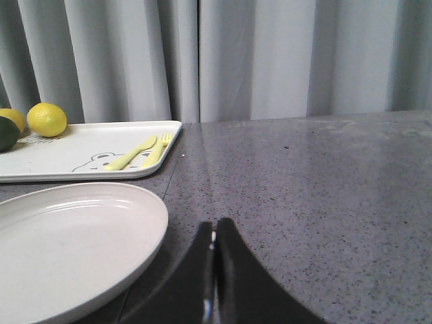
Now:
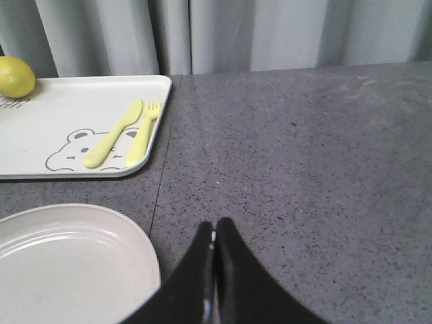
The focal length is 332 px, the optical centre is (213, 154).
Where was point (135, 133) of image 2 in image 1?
[149, 154]
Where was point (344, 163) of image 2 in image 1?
[329, 167]
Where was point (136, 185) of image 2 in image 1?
[149, 183]
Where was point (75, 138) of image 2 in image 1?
[98, 157]
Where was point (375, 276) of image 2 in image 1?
[354, 228]
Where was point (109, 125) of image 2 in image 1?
[127, 149]
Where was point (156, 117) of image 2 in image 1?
[168, 144]
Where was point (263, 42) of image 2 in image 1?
[260, 97]
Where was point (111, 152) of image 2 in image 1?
[128, 164]
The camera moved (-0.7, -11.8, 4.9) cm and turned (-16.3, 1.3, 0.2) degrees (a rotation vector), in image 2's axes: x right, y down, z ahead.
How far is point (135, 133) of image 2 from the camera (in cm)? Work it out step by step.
In image 1: (149, 154)
Lens distortion: small
Without the rotation = (149, 154) rotated by (16.3, -1.3, -0.2) degrees = (138, 57)
Disparity in y = 57 - 133 = -76 px
Pixels from centre = 57 - 154 = -97 px
Depth = (focal length · move down - pixels from centre · move ahead) / disparity = (332 · (-11.8) - (-97) · 4.9) / (-76) = (-3917.6 - (-475.3)) / (-76) = -3442.3 / (-76) = 45.3 cm
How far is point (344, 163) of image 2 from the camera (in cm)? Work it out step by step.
In image 1: (329, 167)
Lens distortion: small
Without the rotation = (329, 167) rotated by (16.3, -1.3, -0.2) degrees = (324, 71)
Disparity in y = 71 - 163 = -92 px
Pixels from centre = 71 - 154 = -83 px
Depth = (focal length · move down - pixels from centre · move ahead) / disparity = (332 · (-11.8) - (-83) · 4.9) / (-92) = (-3917.6 - (-406.7)) / (-92) = -3510.9 / (-92) = 38.2 cm
